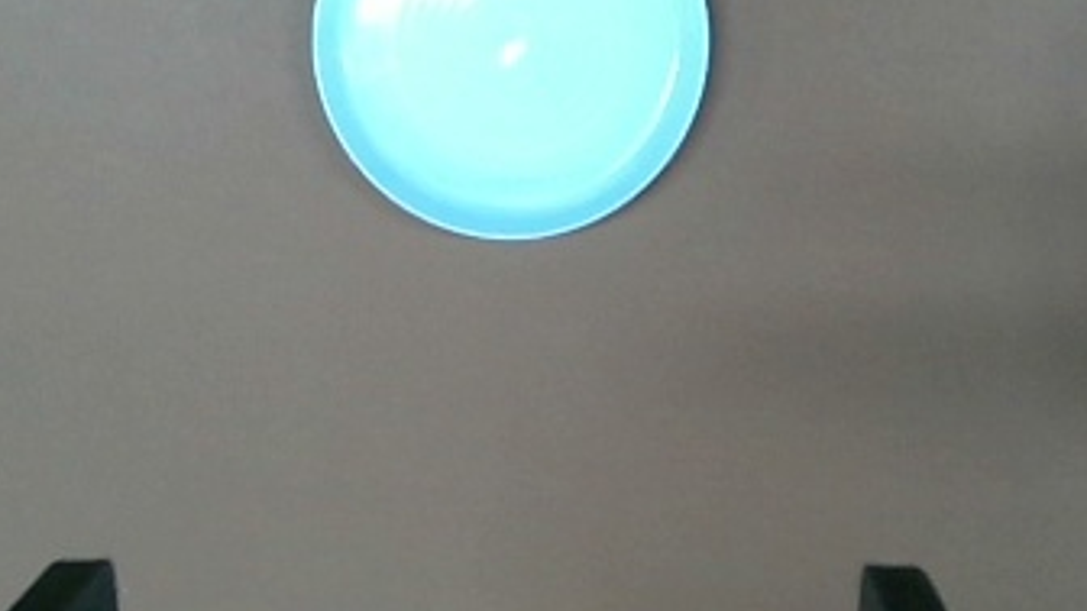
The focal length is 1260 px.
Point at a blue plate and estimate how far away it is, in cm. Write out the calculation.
Position in the image: (509, 21)
Edge pixels: (315, 40), (706, 40)
Apparent span = 706 - 315 = 391 px
Physical span ~ 18.5 cm
Distance = focal length * physical span / apparent span = 1260 * 18.5 / 391 = 59.6 cm
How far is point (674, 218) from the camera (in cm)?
60.6
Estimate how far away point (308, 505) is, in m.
0.62
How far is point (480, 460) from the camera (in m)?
0.62
